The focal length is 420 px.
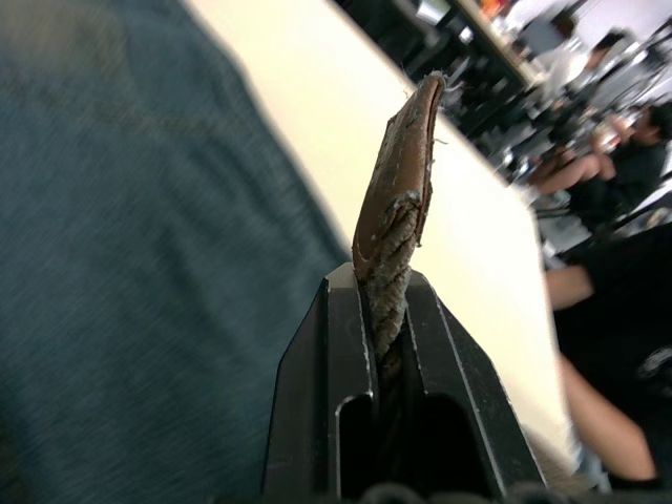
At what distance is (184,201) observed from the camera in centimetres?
16.7

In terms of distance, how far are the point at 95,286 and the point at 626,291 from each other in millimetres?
971

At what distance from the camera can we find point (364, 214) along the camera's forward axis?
3.16 inches

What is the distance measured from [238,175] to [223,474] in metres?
0.127

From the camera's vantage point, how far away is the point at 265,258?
182 mm

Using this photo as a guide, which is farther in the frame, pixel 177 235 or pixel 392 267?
pixel 177 235

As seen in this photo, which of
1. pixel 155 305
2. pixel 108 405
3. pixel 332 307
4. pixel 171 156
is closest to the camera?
pixel 332 307

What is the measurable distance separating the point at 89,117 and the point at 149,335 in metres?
0.089

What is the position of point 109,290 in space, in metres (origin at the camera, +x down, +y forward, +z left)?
(0.012, 0.126, 0.070)

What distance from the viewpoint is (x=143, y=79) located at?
0.185 m

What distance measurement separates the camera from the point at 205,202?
0.174 meters

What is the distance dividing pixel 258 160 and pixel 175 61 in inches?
2.49

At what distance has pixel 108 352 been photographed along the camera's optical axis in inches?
4.57

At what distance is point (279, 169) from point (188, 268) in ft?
0.288

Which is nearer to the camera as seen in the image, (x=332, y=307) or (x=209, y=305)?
(x=332, y=307)

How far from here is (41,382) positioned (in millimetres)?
100

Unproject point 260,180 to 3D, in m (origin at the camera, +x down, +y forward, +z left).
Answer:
(-0.035, 0.206, 0.038)

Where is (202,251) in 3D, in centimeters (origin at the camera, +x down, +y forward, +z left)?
(0.0, 16.0, 5.2)

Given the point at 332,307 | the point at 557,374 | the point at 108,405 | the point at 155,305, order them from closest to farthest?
the point at 332,307
the point at 108,405
the point at 155,305
the point at 557,374

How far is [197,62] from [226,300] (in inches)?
5.38

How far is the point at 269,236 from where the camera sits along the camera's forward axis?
0.191 meters

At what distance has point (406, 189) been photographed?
0.069 meters

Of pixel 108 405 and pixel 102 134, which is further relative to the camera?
pixel 102 134
